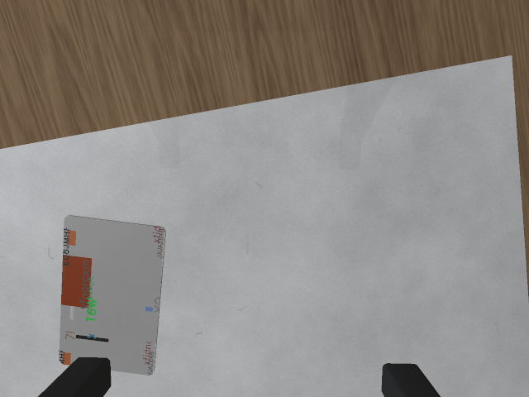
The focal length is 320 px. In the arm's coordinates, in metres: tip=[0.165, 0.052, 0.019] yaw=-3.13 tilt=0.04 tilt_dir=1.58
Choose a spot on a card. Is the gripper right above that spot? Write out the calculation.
Card: at (111, 292)
Spot straight below the gripper: (257, 270)
Gap right in the image ≈ -0.080 m
Gap up in the image ≈ -0.013 m
Image right, in the arm's axes = (cos(yaw), sin(yaw)) = (cos(-3.13), sin(-3.13)) = (-1.000, -0.012)
Image up, in the arm's axes = (-sin(yaw), cos(yaw)) = (0.012, -1.000)
Move = gap right × image right + gap up × image up = -0.080 × (-1.000, -0.012) + (-0.013) × (0.012, -1.000) = (0.080, 0.014) m
Goal = tip + move = (0.165, 0.052) + (0.080, 0.014) = (0.245, 0.066) m
Distance to move = √(0.080² + 0.014²) = 0.081 m
Lined up (within 0.02 m)? 0.081 ≥ 0.02, so no
